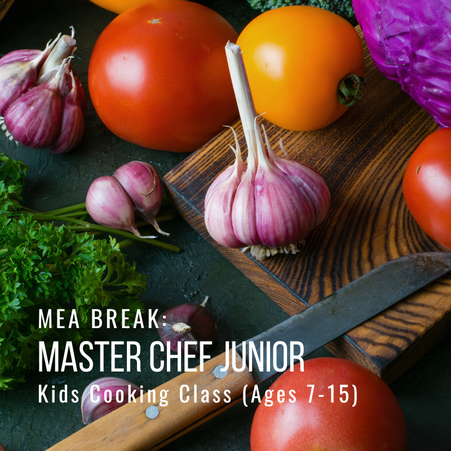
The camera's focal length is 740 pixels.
How far is the garlic with green stalk at pixel column 262, row 188 located from the surface at column 110, row 40, in millimeters? Just the number.
127
How much distance separates the camera from the surface at column 426, row 185, in millimeters? Just the number.
312
camera to the garlic with green stalk at pixel column 262, row 188 distance pls
[millimeters] Just the number.
318
